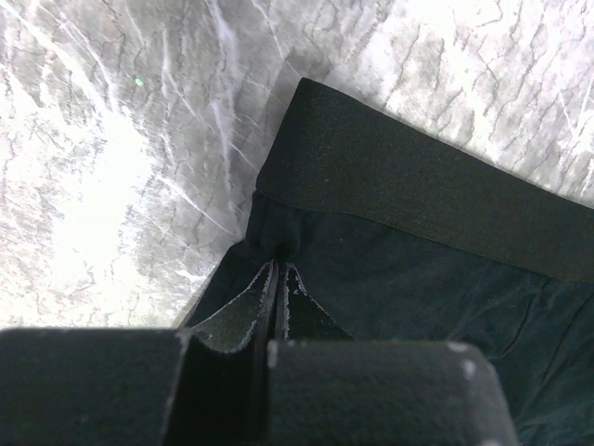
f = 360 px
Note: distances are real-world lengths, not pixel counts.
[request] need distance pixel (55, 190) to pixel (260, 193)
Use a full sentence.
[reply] Measured in 3D, the distance from pixel (55, 190) to pixel (260, 193) is 6.9 cm.
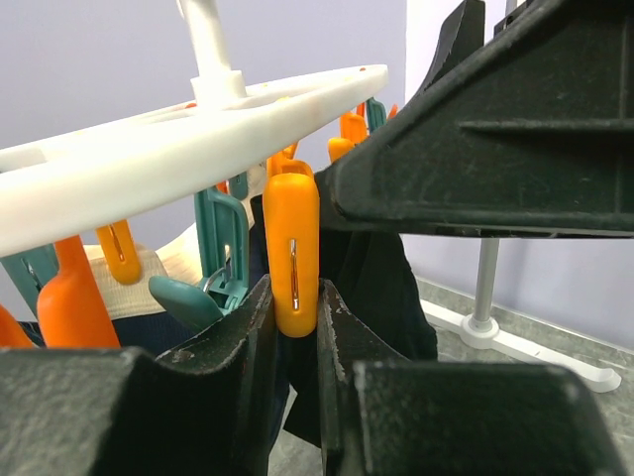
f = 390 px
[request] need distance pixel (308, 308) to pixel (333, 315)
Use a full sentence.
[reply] Measured in 3D, the distance from pixel (308, 308) to pixel (333, 315) is 2.4 cm.
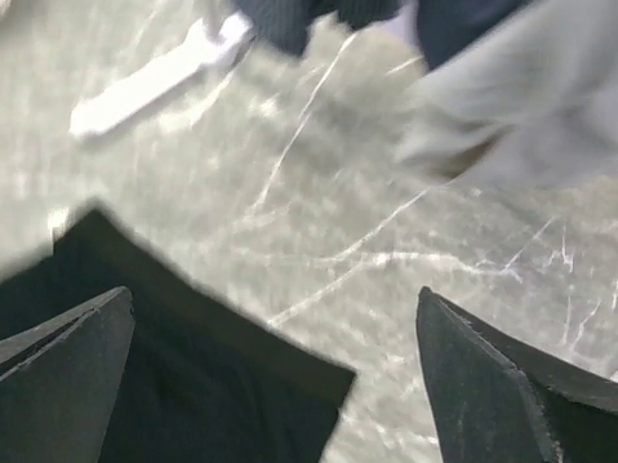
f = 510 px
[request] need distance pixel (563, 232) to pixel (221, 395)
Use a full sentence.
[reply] Measured in 3D, the distance from pixel (563, 232) to pixel (221, 395) is 40.6 cm.
